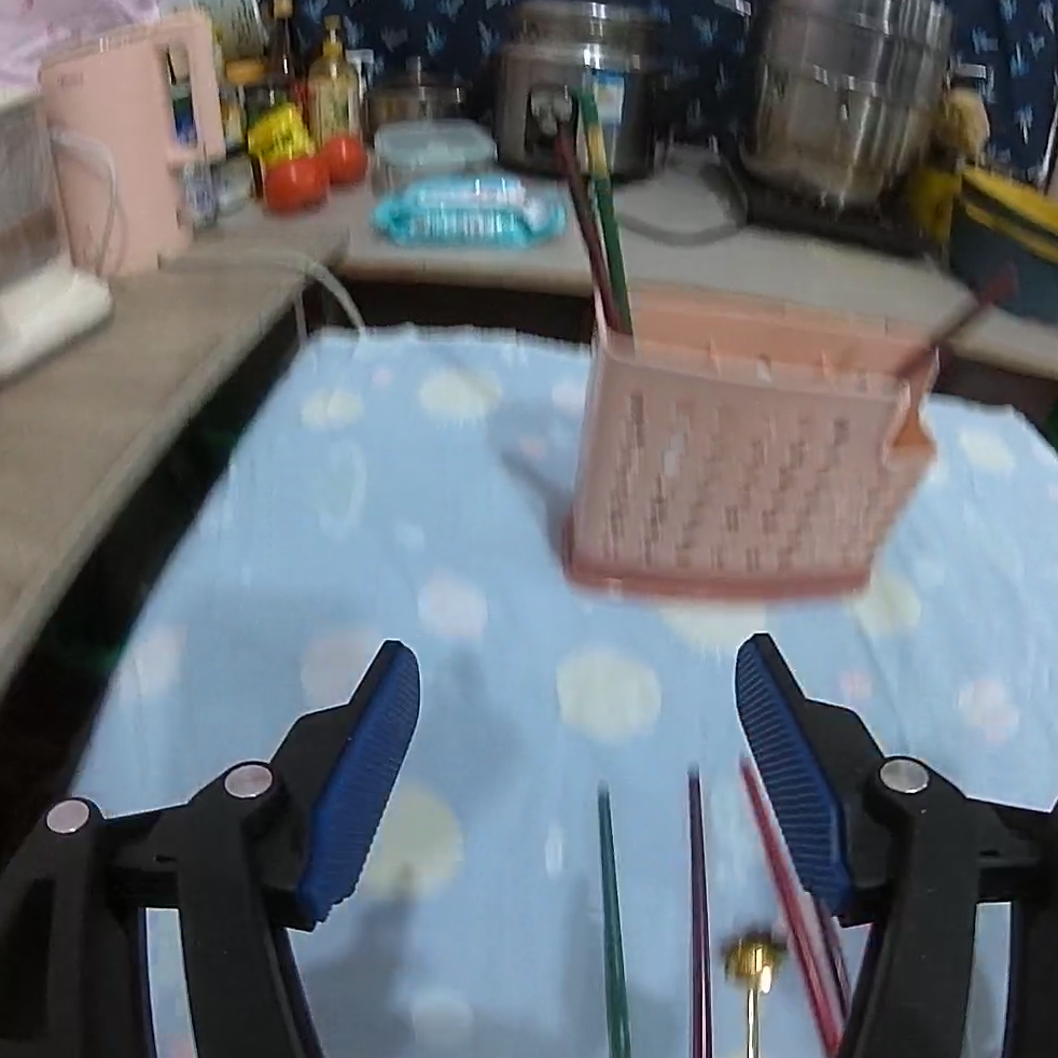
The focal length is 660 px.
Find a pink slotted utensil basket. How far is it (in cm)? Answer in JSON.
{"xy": [754, 453], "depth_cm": 29.7}
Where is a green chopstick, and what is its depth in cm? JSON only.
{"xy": [593, 137], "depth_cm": 26.4}
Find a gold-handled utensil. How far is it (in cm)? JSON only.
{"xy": [754, 959], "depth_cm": 20.1}
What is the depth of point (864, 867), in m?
0.06
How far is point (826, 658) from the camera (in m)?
0.33
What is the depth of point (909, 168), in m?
0.75
